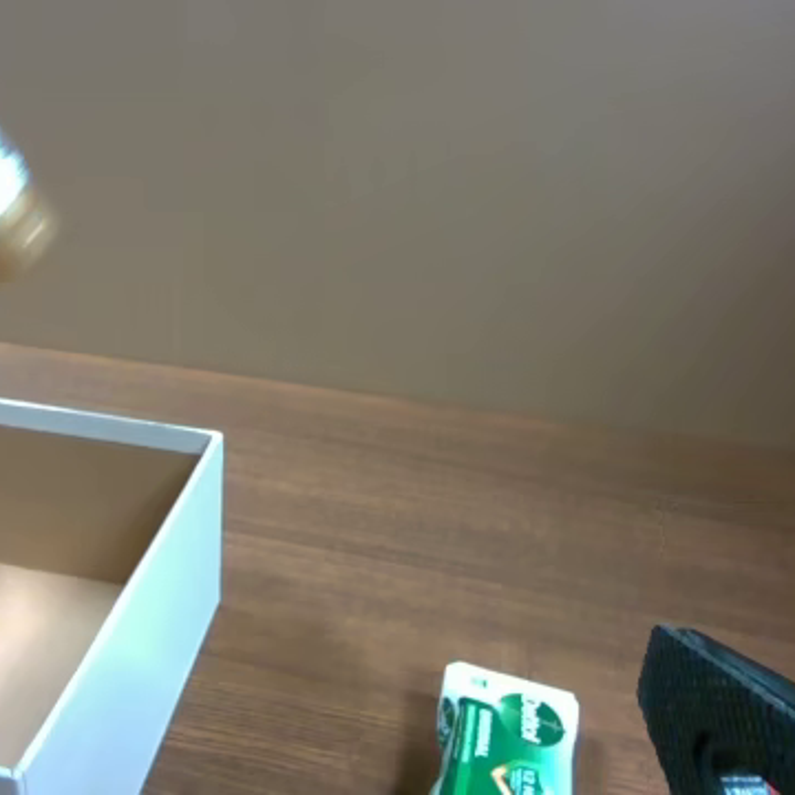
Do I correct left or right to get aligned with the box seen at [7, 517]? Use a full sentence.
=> Aligning the TCP with the box seen at [7, 517] requires a shift to the left.
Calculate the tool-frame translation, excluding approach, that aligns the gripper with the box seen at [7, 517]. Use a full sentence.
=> To center the box seen at [7, 517] on the tool axis, the gripper moves 16.6 cm to the left and 14.5 cm down.
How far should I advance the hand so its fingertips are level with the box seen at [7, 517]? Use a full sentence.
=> The remaining forward travel before the fingers are even with the box seen at [7, 517] is 24.4 cm.
